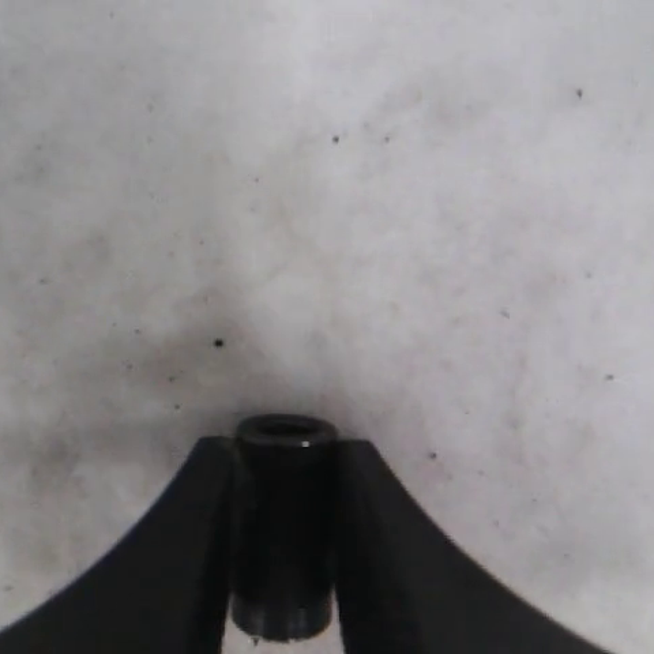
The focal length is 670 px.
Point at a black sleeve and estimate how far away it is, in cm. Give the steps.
Position in the image: (284, 532)
Edges: (239, 526), (332, 529)
Apparent span = √((332 − 239)² + (529 − 526)²) = 93 px
Actual span ≈ 1.5 cm
Depth = focal length × actual span ÷ apparent span = 670 × 1.5 ÷ 93 = 10.8 cm
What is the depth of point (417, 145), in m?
0.126
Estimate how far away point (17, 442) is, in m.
0.128
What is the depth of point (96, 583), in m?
0.072
